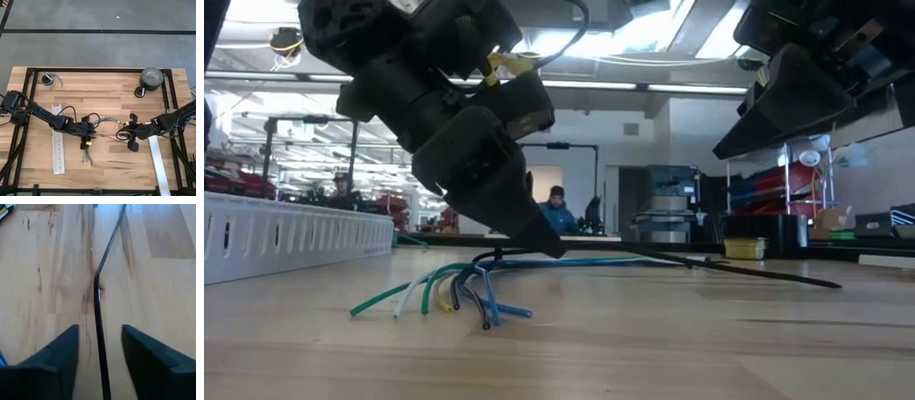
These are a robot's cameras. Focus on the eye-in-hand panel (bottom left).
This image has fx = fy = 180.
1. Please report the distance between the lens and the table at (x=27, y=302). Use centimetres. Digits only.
12.9
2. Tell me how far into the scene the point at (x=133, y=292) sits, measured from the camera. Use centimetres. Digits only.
14.5
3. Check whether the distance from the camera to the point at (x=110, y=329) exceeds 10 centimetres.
Yes.
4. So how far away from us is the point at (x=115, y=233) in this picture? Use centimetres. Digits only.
17.3
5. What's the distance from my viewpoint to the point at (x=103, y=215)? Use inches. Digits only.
7.2
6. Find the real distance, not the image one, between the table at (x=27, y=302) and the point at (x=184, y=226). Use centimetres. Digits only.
17.2
